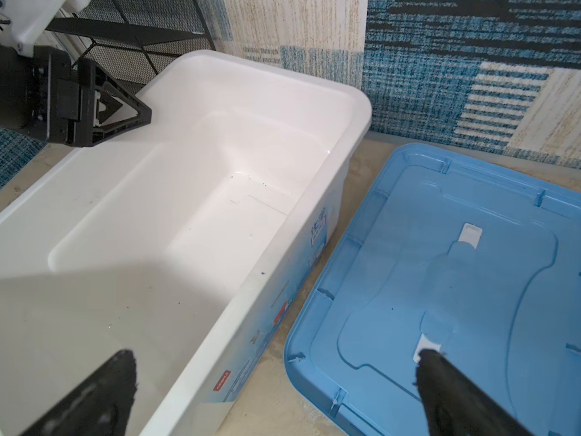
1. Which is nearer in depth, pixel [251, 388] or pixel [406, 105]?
pixel [251, 388]
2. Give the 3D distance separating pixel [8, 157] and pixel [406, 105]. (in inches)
30.4 in
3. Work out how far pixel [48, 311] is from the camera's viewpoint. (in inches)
10.6 in
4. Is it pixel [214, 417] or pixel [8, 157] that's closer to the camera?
pixel [214, 417]
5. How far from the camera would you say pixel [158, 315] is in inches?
13.8 in
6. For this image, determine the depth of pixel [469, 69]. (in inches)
14.2 in
